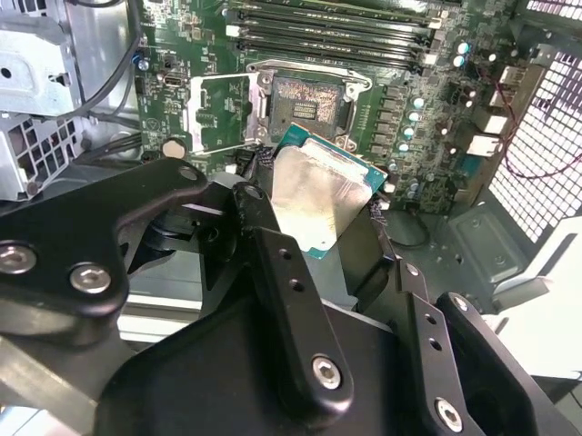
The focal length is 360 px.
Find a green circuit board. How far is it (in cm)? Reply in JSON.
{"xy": [203, 45], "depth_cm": 28.0}
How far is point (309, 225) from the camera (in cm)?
15.4
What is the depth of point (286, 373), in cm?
6.1
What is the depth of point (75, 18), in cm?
28.2
